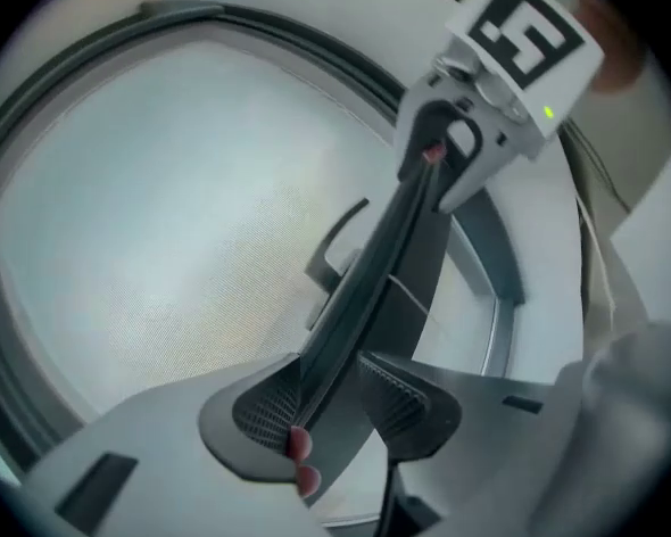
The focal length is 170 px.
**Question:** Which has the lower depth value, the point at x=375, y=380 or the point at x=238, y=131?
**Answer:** The point at x=375, y=380

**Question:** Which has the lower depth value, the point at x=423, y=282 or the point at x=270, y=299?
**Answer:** The point at x=270, y=299

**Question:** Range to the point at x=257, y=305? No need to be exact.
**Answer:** ~169 millimeters

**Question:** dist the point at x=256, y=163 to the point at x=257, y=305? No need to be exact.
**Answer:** ~173 millimeters

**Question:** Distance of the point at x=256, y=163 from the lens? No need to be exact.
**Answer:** ~184 millimeters

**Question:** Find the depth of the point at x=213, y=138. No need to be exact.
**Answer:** ~156 millimeters

